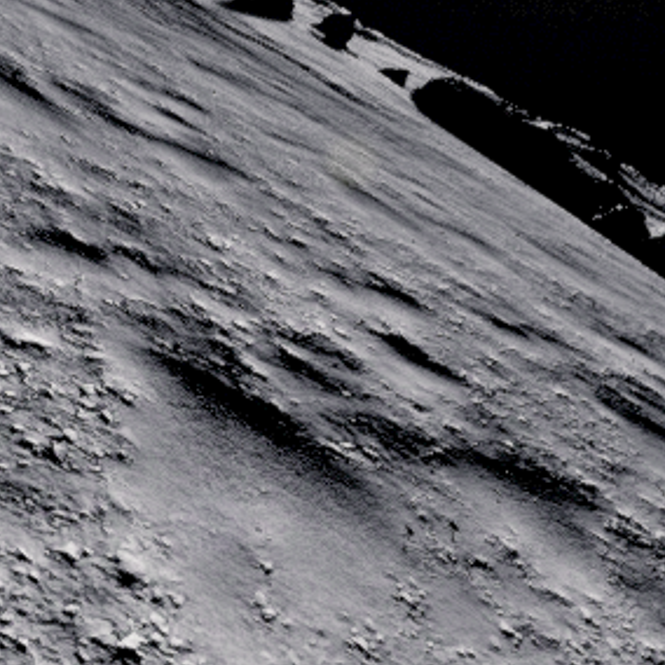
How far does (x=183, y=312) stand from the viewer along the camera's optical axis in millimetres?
3836

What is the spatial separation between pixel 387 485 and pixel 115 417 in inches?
49.7

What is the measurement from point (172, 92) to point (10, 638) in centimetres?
772

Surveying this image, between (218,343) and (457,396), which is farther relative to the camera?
(457,396)

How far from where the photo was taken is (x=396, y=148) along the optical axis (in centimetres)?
1348

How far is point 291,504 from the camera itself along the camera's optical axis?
113 inches

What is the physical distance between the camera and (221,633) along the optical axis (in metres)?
2.16

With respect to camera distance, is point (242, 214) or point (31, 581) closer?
point (31, 581)

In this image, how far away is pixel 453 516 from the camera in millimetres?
3426

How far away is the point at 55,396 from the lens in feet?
8.83

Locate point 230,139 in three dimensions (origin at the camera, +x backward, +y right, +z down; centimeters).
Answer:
(-790, -111, -207)

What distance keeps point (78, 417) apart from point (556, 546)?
7.63 feet

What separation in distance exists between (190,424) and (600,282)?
32.0 feet

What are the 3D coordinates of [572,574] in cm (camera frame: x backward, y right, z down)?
(-351, 108, 110)

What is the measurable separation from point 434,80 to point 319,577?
28.7 meters

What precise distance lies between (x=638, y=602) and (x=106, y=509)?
8.37 feet

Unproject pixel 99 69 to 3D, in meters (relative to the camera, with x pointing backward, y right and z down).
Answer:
(-7.83, -2.51, -2.83)

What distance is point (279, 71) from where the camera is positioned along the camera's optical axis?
15099 mm

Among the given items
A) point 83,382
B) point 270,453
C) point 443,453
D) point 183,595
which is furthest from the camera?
point 443,453

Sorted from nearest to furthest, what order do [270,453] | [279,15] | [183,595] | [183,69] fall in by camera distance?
[183,595], [270,453], [183,69], [279,15]

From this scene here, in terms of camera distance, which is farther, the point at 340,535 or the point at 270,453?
the point at 270,453

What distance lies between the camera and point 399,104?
21360mm

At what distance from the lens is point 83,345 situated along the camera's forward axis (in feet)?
10.1
